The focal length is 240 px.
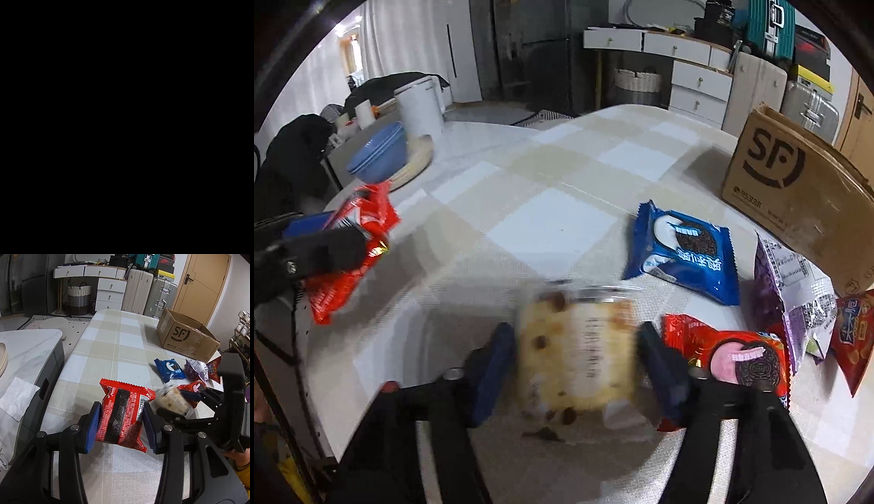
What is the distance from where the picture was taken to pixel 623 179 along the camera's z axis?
0.712ft

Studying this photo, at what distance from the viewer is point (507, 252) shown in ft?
0.539

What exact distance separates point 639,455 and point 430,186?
0.507m

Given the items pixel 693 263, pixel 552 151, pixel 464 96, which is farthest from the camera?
pixel 464 96

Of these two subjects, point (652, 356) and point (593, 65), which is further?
point (593, 65)

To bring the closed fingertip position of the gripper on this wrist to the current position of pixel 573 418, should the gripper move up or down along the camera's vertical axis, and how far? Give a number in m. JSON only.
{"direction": "down", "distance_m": 0.030}

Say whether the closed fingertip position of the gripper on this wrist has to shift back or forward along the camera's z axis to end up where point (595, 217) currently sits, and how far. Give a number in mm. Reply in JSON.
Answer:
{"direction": "forward", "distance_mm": 55}

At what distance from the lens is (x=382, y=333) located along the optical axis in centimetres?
12.3

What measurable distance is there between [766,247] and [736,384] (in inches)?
3.66

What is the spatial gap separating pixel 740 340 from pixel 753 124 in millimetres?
170

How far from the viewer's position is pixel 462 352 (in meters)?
0.120

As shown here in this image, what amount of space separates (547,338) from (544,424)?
0.042 meters

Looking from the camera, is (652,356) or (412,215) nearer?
(652,356)

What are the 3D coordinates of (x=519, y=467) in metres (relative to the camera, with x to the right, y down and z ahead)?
(-0.027, 0.096, 0.083)

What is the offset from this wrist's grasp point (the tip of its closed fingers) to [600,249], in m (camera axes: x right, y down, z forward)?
(0.016, -0.050, 0.034)

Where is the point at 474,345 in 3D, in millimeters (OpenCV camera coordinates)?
(-58, 44, 123)

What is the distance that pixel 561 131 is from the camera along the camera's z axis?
30.2 centimetres

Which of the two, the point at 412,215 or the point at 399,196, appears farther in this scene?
the point at 399,196

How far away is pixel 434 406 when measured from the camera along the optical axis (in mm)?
56

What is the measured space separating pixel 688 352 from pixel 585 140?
0.906 ft

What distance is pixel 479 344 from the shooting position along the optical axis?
0.123 m

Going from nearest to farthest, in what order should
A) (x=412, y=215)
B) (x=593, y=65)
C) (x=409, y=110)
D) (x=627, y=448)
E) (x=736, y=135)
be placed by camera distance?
(x=627, y=448)
(x=412, y=215)
(x=409, y=110)
(x=736, y=135)
(x=593, y=65)

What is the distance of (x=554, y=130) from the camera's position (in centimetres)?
30.6

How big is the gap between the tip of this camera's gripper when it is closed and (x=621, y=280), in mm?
44

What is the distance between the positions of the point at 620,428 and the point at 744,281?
133 mm

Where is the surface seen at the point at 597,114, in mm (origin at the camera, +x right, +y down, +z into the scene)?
(40, -274, 356)

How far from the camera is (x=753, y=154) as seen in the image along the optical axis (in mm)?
144
